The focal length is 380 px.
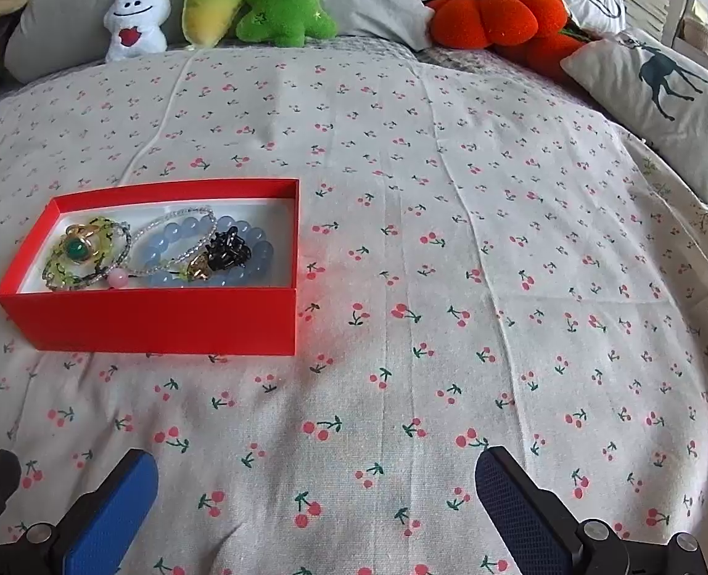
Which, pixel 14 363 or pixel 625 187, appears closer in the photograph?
pixel 14 363

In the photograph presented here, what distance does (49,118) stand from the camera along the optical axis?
13.42 inches

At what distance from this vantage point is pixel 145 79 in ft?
1.232

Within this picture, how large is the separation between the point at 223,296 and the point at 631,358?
0.934ft

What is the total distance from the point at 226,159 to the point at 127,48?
43.5 cm

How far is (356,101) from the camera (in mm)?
390

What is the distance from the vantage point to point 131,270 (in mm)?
185

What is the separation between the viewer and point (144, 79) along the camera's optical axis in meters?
0.375

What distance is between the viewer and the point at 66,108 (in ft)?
1.138

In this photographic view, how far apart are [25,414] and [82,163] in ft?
0.867

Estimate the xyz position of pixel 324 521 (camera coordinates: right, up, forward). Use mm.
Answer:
(-12, -106, 149)

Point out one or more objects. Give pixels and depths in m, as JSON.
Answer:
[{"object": "cherry-print bedspread", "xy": [440, 279], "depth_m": 0.255}, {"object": "black trinket", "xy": [227, 248], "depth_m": 0.193}]

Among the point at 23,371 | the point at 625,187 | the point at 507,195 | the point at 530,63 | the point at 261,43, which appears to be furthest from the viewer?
the point at 530,63

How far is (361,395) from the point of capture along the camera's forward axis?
7.61 inches

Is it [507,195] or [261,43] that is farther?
[261,43]

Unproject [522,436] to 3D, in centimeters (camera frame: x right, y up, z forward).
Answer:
(9.7, -7.9, 18.7)

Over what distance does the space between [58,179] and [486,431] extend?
0.422 metres

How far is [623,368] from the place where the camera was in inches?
8.91
